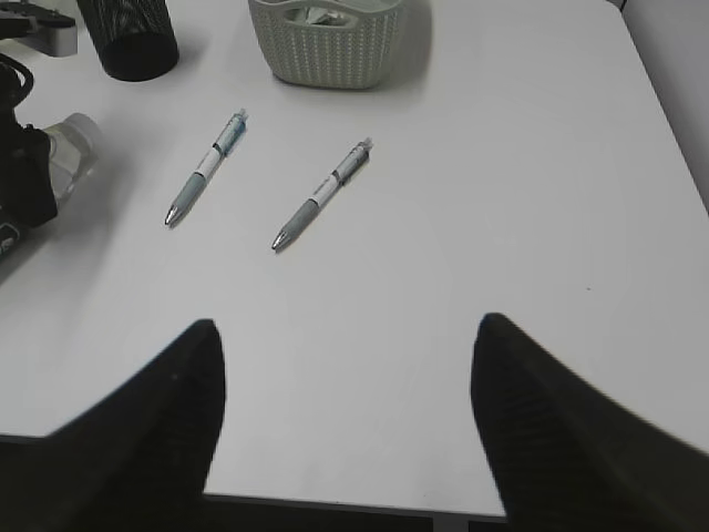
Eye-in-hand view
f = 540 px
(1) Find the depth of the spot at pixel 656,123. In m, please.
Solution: approx. 0.522 m
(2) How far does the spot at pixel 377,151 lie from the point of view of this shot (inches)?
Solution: approx. 19.5 in
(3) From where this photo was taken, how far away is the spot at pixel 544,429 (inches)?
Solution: approx. 3.3 in
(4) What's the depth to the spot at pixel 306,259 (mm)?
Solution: approx. 419 mm
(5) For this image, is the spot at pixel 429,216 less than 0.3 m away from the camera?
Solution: no
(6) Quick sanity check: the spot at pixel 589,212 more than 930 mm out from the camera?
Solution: no
